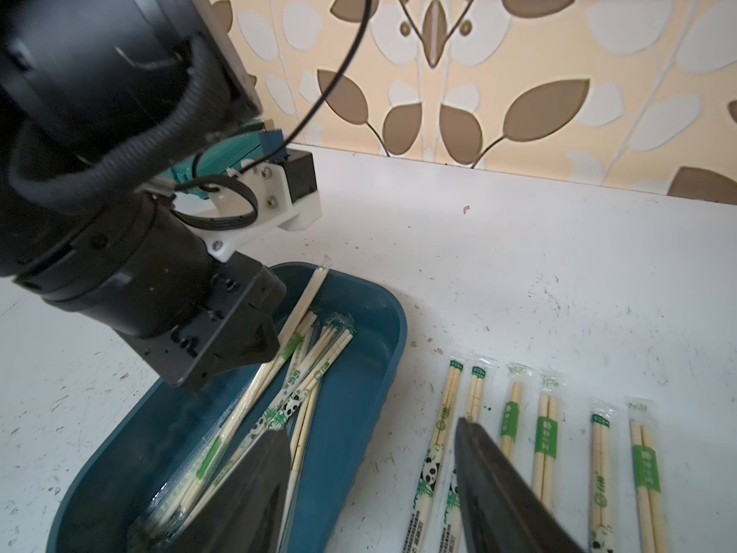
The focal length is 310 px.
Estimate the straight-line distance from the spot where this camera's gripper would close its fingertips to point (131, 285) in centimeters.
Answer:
11.2

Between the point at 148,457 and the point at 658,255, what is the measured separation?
54.1 cm

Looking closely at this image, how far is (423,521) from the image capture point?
21.9 cm

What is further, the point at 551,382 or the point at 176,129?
the point at 551,382

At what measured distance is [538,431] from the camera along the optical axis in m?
0.250

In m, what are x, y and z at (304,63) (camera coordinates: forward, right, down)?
(0.547, -0.115, -0.355)

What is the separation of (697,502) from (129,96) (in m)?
0.369

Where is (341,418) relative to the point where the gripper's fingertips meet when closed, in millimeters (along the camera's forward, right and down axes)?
(173, -24, 65)

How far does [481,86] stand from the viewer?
1.506ft

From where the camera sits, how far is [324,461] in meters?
0.249

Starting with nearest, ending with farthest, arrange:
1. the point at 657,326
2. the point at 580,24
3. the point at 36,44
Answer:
the point at 36,44 < the point at 657,326 < the point at 580,24

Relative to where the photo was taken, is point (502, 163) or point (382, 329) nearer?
point (382, 329)

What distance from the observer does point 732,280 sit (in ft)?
1.076

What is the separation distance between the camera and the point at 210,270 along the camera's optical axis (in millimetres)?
159

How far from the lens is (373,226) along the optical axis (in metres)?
0.443

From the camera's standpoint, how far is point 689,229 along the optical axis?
1.256 feet

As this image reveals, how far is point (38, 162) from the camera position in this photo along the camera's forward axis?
0.274 ft

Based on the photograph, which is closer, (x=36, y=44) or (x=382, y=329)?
(x=36, y=44)

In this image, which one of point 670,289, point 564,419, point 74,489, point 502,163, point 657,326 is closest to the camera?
point 74,489

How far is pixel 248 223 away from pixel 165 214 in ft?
0.142

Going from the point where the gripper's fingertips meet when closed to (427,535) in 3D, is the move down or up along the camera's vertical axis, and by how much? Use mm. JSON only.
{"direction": "down", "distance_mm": 116}

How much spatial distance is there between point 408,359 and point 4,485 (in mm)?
361

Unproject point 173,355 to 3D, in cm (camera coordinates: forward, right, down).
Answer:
(14.4, -9.1, 3.4)

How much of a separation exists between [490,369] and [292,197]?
224 millimetres

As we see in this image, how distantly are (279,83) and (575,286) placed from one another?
1.943ft

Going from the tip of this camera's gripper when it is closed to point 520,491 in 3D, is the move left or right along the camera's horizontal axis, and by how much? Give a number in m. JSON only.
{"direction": "right", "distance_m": 0.034}

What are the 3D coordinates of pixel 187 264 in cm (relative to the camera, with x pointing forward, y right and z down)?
(14.5, -8.6, -0.5)
